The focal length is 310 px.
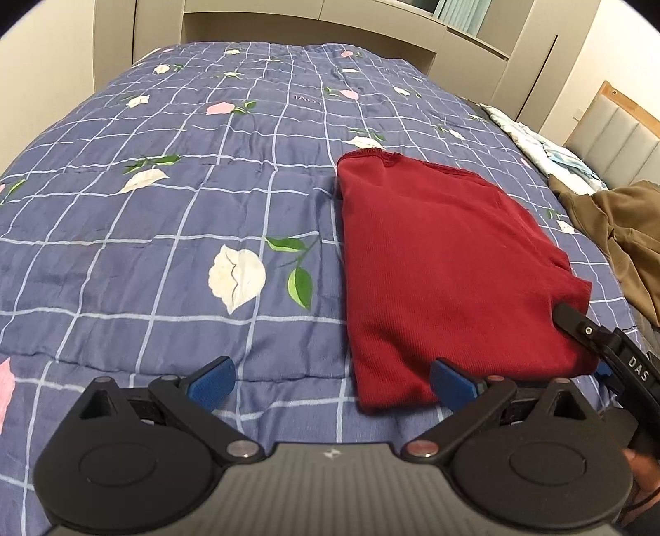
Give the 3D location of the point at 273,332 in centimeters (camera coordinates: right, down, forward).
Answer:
(-3.5, 2.9, 18.2)

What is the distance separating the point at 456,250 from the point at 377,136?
0.28m

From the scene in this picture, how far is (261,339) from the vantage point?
17.6 cm

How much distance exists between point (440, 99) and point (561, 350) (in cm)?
77.1

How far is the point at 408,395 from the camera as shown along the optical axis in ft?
0.53

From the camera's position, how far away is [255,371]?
165 millimetres

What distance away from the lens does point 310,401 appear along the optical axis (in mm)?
163

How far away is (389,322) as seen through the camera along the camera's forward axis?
0.578 feet

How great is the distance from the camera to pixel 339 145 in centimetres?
36.4

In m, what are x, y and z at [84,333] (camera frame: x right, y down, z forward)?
(-0.160, 0.031, 0.147)

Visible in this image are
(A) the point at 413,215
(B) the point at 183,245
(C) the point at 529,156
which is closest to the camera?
(B) the point at 183,245

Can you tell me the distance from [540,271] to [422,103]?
58.7cm

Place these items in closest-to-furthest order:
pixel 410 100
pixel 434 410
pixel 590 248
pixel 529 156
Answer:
pixel 434 410 < pixel 590 248 < pixel 410 100 < pixel 529 156

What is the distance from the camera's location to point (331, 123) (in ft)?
1.35

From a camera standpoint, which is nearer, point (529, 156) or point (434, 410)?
point (434, 410)

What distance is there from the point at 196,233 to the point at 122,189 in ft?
0.36

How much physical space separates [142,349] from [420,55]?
6.187 ft

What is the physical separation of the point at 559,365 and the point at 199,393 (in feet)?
0.71

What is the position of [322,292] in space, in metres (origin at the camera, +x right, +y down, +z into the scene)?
(-0.006, 0.005, 0.209)

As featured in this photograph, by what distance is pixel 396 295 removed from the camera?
7.30 inches

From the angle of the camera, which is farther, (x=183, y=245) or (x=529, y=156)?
(x=529, y=156)

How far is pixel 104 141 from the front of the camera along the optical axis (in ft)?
0.90

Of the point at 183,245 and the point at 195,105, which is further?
the point at 195,105
